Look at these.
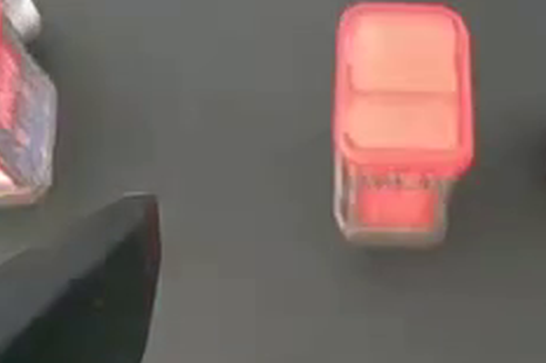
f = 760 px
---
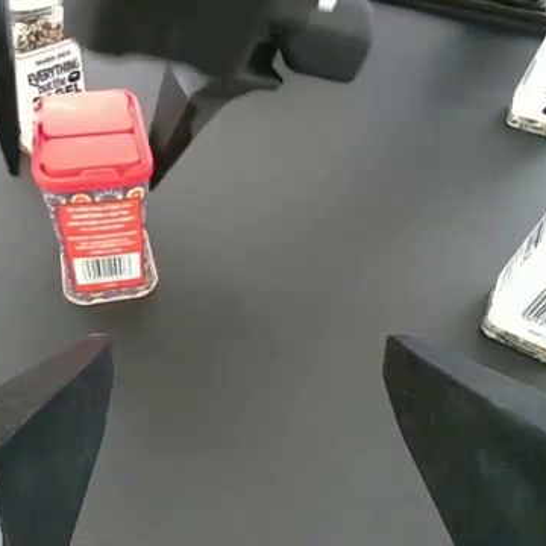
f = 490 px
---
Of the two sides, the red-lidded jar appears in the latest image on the left.
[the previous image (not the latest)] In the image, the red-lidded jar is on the right.
